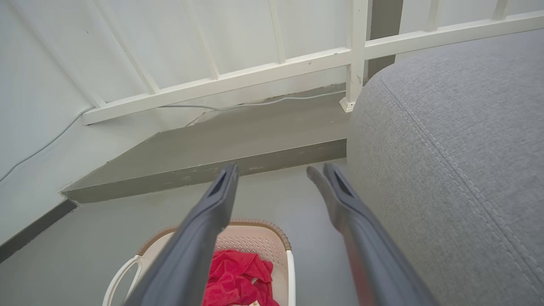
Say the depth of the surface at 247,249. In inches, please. 16.9 in
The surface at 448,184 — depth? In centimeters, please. 16.6 cm
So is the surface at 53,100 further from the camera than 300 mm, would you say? yes
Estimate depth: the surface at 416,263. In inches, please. 7.2 in
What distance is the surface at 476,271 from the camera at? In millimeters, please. 131 mm
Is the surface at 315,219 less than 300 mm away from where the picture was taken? no
